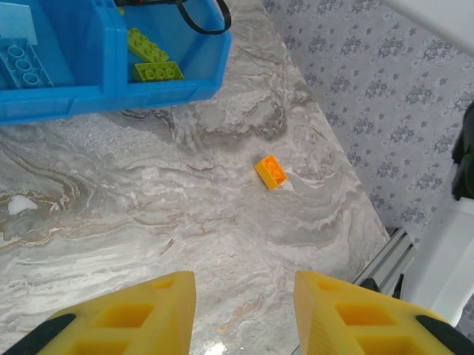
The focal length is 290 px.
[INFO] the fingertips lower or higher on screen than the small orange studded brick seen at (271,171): lower
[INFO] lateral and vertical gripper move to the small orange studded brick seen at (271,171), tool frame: 4.3 cm right / 11.7 cm down
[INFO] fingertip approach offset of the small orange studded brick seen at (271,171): 35.0 cm
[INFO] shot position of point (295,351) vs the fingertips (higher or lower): lower
